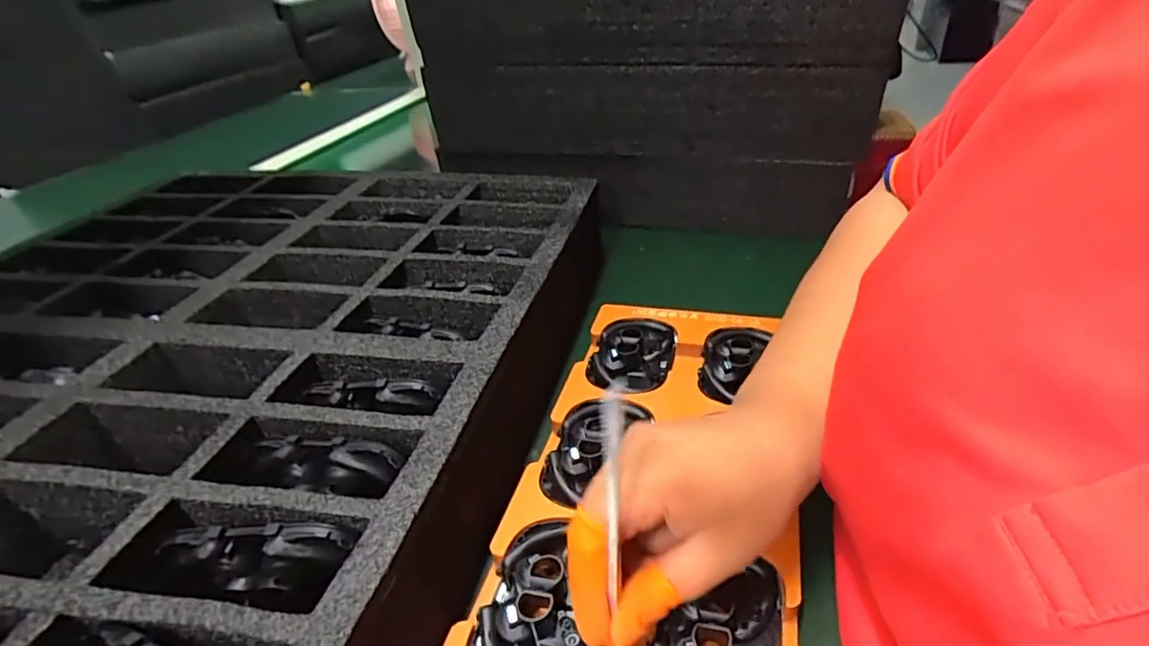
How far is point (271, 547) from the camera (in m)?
0.216
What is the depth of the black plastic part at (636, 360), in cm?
41.4
